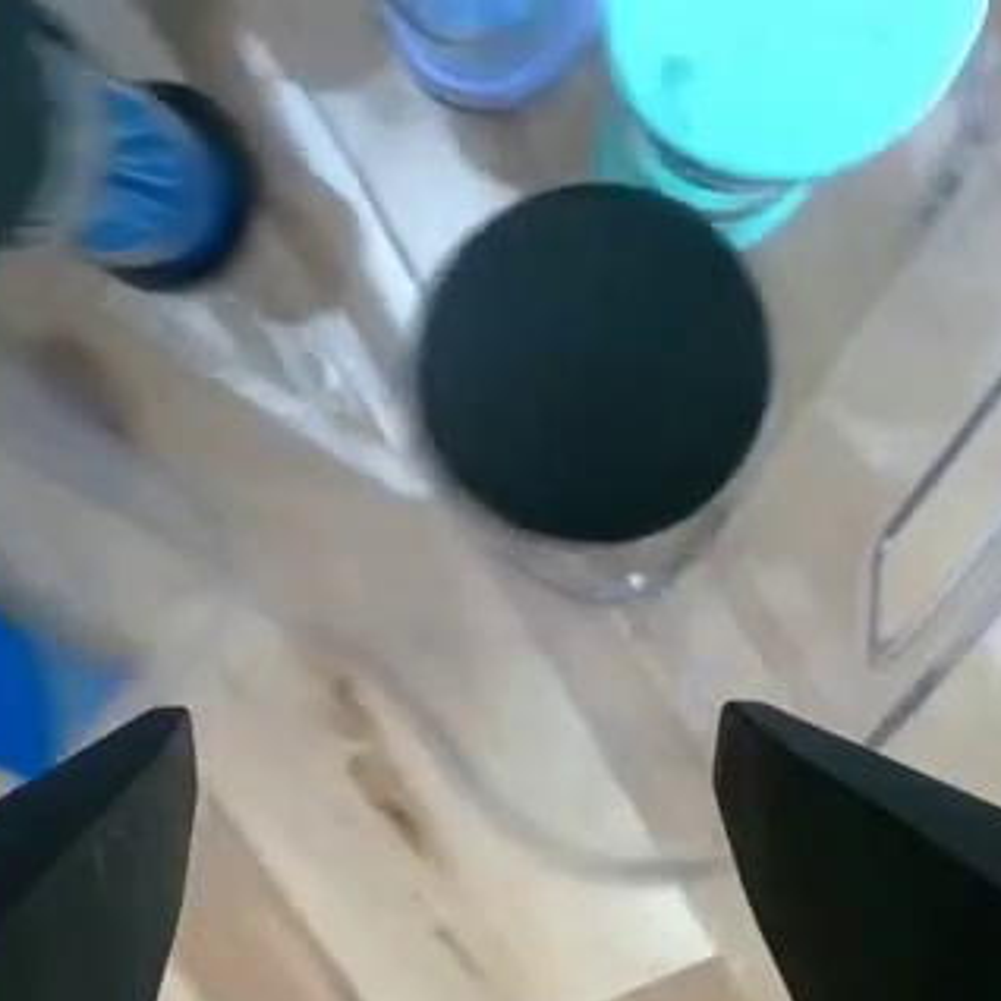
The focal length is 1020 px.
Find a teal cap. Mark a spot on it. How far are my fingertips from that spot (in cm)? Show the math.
Where the fingertips would meet: at (476, 743), depth ≈ 10.9 cm
Teal cap: at (775, 83), depth ≈ 12.0 cm
Forward = object depth - fingertip depth = 12.0 - 10.9 = 1.1 cm
Right of the fingertips ≈ 3.7 cm
Down from the fingertips ≈ -7.6 cm
Total distance = sqrt(forward^2 + right^2 + down^2) = sqrt(1.1^2 + 3.7^2 + (-7.6)^2) = 8.5 cm
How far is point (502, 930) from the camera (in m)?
0.256
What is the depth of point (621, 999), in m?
0.253
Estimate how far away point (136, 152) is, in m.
0.194
